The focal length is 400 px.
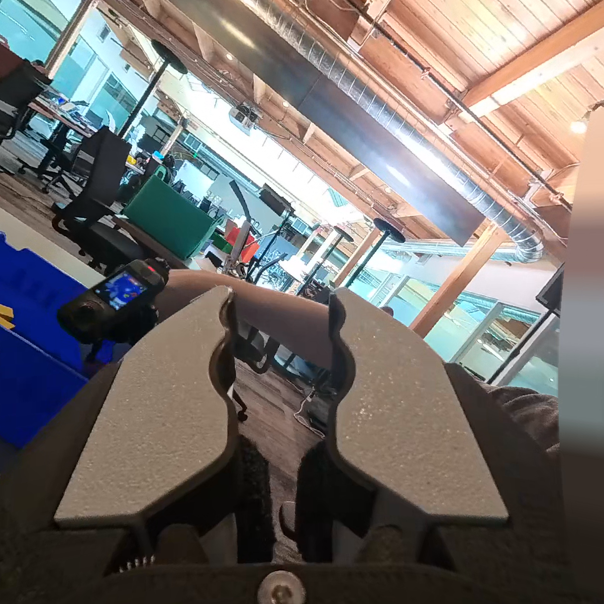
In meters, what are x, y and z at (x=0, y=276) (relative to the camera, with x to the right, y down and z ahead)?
(-0.398, -0.031, 0.514)

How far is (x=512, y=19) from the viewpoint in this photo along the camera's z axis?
122.98 inches

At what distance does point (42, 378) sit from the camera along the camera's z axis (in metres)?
0.347

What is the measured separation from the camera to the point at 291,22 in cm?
366.7

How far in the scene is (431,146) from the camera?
3954 mm

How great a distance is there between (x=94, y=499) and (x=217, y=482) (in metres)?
0.020

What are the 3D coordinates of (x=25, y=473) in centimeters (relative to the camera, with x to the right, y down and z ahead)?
(-4.7, 3.0, 6.5)

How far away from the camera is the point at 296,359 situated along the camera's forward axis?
479.6 cm

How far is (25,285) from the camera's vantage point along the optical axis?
20.48 inches

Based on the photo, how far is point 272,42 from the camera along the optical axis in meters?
4.103

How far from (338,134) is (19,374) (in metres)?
4.534

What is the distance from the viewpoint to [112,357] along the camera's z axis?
52.7 centimetres

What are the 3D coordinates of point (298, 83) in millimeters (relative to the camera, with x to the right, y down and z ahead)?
(-45, -2216, 4241)

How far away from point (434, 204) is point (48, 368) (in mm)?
4706

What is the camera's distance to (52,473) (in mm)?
66

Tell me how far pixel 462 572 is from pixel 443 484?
0.014 m
